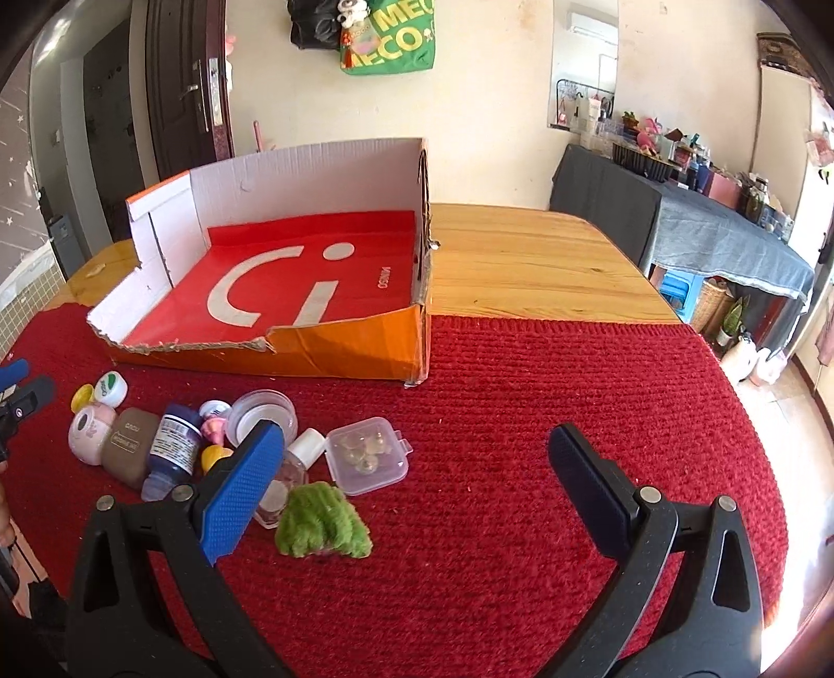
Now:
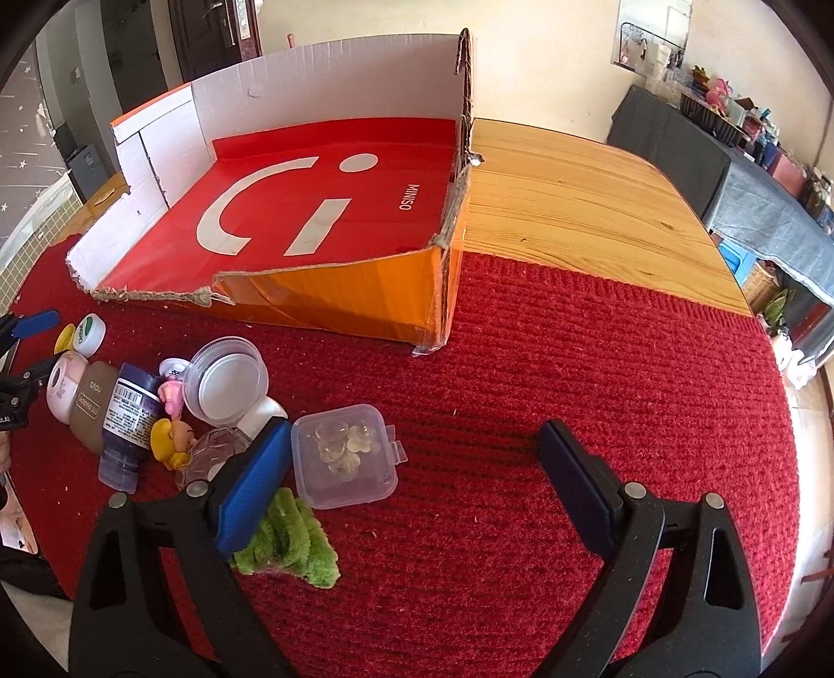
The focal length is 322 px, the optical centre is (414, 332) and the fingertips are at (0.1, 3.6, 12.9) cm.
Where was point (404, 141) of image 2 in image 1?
[374, 231]
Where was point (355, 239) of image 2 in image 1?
[349, 311]
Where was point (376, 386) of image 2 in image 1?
[381, 410]
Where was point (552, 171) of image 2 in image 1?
[495, 243]
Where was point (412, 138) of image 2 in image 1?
[380, 229]
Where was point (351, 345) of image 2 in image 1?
[357, 385]
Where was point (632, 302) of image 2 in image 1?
[565, 332]
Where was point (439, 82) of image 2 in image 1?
[400, 179]
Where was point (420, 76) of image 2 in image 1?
[384, 176]
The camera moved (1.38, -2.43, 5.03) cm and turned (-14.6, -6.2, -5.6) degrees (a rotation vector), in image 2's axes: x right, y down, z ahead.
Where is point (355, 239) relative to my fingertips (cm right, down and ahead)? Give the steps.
Same point in image 1: (349, 311)
Lens distortion: small
Corrected for the turn = (349, 311) rotated by (14.6, 6.2, 5.6) degrees = (389, 221)
Disparity in x = 389 − 355 = 34 px
Pixels from centre = 389 − 414 = -25 px
Depth = (focal length × move right − pixels from centre × move ahead) / disparity = (322 × 1.38 − (-25) × 5.03) / 34 = (444.36 − (-125.75)) / 34 = 570.11 / 34 = 16.8 cm
Right of the camera ≈ -3.2 cm
Down from the camera ≈ -5.0 cm
Offset = (right, down, depth) − fingertips = (-3.2, -5.0, 16.8) − (0.1, 3.6, 12.9) = (-3.3, -8.6, 3.9) cm
Between the fingers? no
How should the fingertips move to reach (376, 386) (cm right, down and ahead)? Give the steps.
Same point in image 1: (381, 410)
Lens distortion: small
Corrected for the turn = (381, 410) rotated by (14.6, 6.2, 5.6) degrees = (413, 325)
Disparity in y = 325 − 386 = -61 px
Pixels from centre = 325 − 332 = -7 px
Depth = (focal length × move down − pixels from centre × move ahead) / disparity = (322 × (-2.43) − (-7) × 5.03) / (-61) = (-782.46 − (-35.21)) / (-61) = -747.25 / (-61) = 12.2 cm
Right of the camera = (x − centre x) × depth / focal length = (376 − 414) × 12.2 / 322 = -1.4 cm
Down from the camera = (y − centre y) × depth / focal length = (386 − 332) × 12.2 / 322 = 2.0 cm
Offset = (right, down, depth) − fingertips = (-1.4, 2.0, 12.2) − (0.1, 3.6, 12.9) = (-1.5, -1.6, -0.7) cm
Between the fingers? maybe
